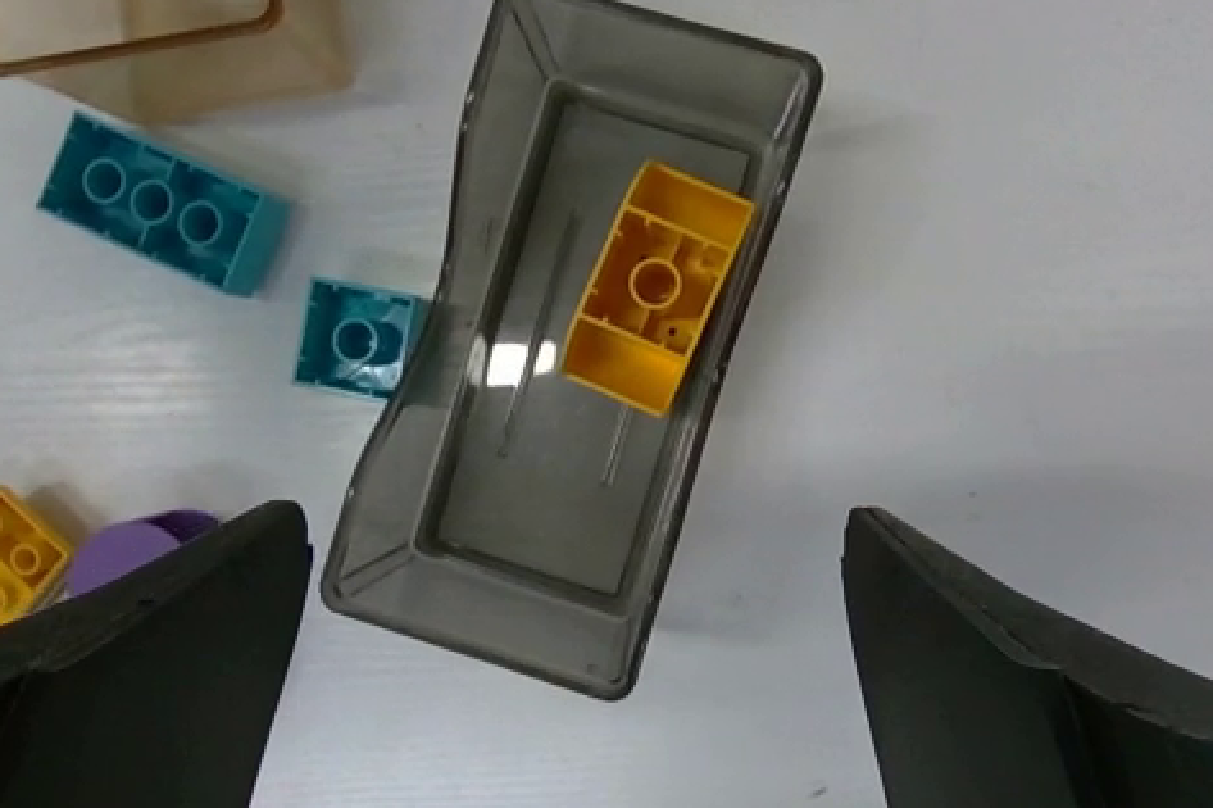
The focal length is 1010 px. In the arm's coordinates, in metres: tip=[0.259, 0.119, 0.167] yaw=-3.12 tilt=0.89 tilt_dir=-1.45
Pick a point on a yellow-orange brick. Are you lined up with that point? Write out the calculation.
Yellow-orange brick: at (657, 288)
Spot straight below the gripper: (652, 471)
Error right in the image ≈ 0.004 m
Error up in the image ≈ 0.050 m
Image right, in the arm's axes = (cos(yaw), sin(yaw)) = (cos(-3.12), sin(-3.12)) = (-1.000, -0.022)
Image up, in the arm's axes = (-sin(yaw), cos(yaw)) = (0.022, -1.000)
Move = error right · image right + error up · image up = 0.004 · (-1.000, -0.022) + 0.050 · (0.022, -1.000) = (-0.003, -0.050) m
Goal = tip + move = (0.259, 0.119) + (-0.003, -0.050) = (0.256, 0.069) m
Length of the move = √((-0.003)² + (-0.050)²) = 0.050 m
Lined up (within 0.02 m)? 0.050 ≥ 0.02, so no
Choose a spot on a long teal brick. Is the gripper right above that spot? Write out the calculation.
Long teal brick: at (162, 206)
Spot straight below the gripper: (652, 471)
Error right in the image ≈ -0.145 m
Error up in the image ≈ 0.078 m
Image right, in the arm's axes = (cos(yaw), sin(yaw)) = (cos(-3.12), sin(-3.12)) = (-1.000, -0.022)
Image up, in the arm's axes = (-sin(yaw), cos(yaw)) = (0.022, -1.000)
Move = error right · image right + error up · image up = -0.145 · (-1.000, -0.022) + 0.078 · (0.022, -1.000) = (0.147, -0.075) m
Goal = tip + move = (0.259, 0.119) + (0.147, -0.075) = (0.406, 0.044) m
Length of the move = √(0.147² + (-0.075)²) = 0.165 m
Lined up (within 0.02 m)? 0.165 ≥ 0.02, so no
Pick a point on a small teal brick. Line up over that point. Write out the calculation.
Small teal brick: at (362, 337)
Spot straight below the gripper: (652, 471)
Error right in the image ≈ -0.083 m
Error up in the image ≈ 0.039 m
Image right, in the arm's axes = (cos(yaw), sin(yaw)) = (cos(-3.12), sin(-3.12)) = (-1.000, -0.022)
Image up, in the arm's axes = (-sin(yaw), cos(yaw)) = (0.022, -1.000)
Move = error right · image right + error up · image up = -0.083 · (-1.000, -0.022) + 0.039 · (0.022, -1.000) = (0.084, -0.037) m
Goal = tip + move = (0.259, 0.119) + (0.084, -0.037) = (0.343, 0.082) m
Length of the move = √(0.084² + (-0.037)²) = 0.092 m
Lined up before moving (within 0.02 m)? 0.092 ≥ 0.02, so no
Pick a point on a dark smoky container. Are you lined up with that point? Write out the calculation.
Dark smoky container: at (511, 537)
Spot straight below the gripper: (652, 471)
Error right in the image ≈ -0.042 m
Error up in the image ≈ -0.020 m
Image right, in the arm's axes = (cos(yaw), sin(yaw)) = (cos(-3.12), sin(-3.12)) = (-1.000, -0.022)
Image up, in the arm's axes = (-sin(yaw), cos(yaw)) = (0.022, -1.000)
Move = error right · image right + error up · image up = -0.042 · (-1.000, -0.022) + (-0.020) · (0.022, -1.000) = (0.042, 0.021) m
Goal = tip + move = (0.259, 0.119) + (0.042, 0.021) = (0.301, 0.140) m
Length of the move = √(0.042² + 0.021²) = 0.047 m
Lined up (within 0.02 m)? 0.047 ≥ 0.02, so no
